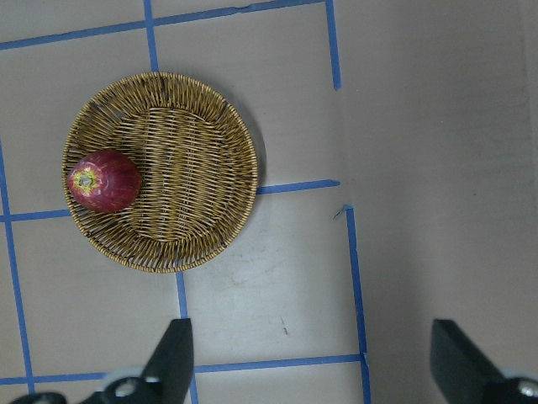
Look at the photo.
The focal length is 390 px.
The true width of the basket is 25.4 centimetres.
